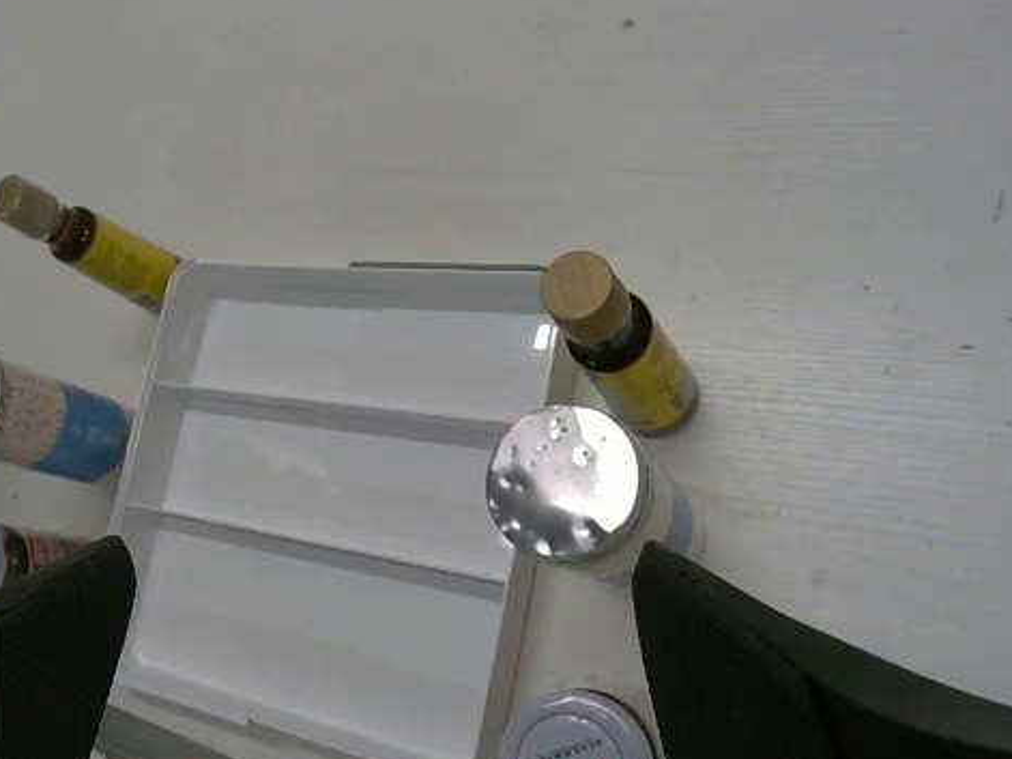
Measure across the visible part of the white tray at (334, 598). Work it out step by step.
True span ~ 27.2 cm
Edge pixels: (287, 731), (378, 267)
Apparent span = sqrt((378 - 287)**2 + (731 - 267)**2) = 473 px
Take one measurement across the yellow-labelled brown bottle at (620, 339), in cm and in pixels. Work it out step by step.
True span ~ 3.5 cm
Edge pixels: (582, 369), (652, 316)
Apparent span = sqrt((652 - 582)**2 + (369 - 316)**2) = 88 px
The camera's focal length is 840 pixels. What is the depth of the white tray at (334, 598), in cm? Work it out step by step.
Distance from the camera = focal length * true span / apparent span = 840 * 27.2 / 473 = 48.3 cm
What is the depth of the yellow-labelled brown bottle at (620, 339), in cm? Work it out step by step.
Distance from the camera = focal length * true span / apparent span = 840 * 3.5 / 88 = 33.4 cm
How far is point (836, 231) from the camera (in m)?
0.415
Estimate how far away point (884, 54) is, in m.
0.422
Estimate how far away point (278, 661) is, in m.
0.503
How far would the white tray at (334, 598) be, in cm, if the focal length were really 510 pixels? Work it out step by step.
Distance from the camera = focal length * true span / apparent span = 510 * 27.2 / 473 = 29.3 cm
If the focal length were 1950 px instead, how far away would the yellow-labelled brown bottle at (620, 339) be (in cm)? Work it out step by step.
Distance from the camera = focal length * true span / apparent span = 1950 * 3.5 / 88 = 77.6 cm
